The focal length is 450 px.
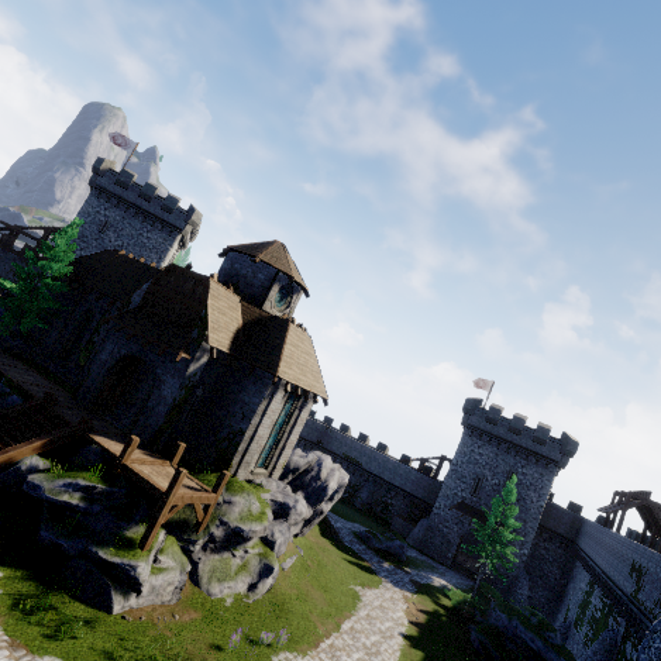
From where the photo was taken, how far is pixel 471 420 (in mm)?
50194

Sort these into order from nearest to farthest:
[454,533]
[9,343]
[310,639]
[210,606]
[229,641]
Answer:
[229,641] → [210,606] → [310,639] → [9,343] → [454,533]

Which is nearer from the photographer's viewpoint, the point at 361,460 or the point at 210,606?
the point at 210,606

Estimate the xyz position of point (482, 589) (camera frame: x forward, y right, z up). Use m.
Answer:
(41.90, 14.03, -23.75)

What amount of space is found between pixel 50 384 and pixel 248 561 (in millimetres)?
15097

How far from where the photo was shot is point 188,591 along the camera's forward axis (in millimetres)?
19548

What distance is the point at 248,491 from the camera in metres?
22.9

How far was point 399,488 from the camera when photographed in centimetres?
5441

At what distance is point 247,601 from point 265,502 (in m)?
4.37

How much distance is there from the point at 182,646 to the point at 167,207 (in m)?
43.3

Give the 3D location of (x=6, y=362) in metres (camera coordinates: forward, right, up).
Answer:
(26.48, -18.51, -1.81)

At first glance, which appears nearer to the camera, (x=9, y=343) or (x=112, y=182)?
(x=9, y=343)

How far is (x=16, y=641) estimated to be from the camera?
1359cm

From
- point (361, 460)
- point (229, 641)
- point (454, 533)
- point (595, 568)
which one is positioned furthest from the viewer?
point (361, 460)

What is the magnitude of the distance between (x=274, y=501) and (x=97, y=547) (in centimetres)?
992

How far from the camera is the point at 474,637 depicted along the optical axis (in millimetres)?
29401

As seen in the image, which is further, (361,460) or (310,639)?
(361,460)

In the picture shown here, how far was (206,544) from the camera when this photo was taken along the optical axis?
2067 centimetres

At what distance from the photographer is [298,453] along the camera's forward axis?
30813mm

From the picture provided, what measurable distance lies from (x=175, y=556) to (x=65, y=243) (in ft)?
72.0

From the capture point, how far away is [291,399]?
27.3m

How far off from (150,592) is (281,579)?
7.94m

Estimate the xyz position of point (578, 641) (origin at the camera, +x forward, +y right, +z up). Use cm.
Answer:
(3208, 1751, -2189)
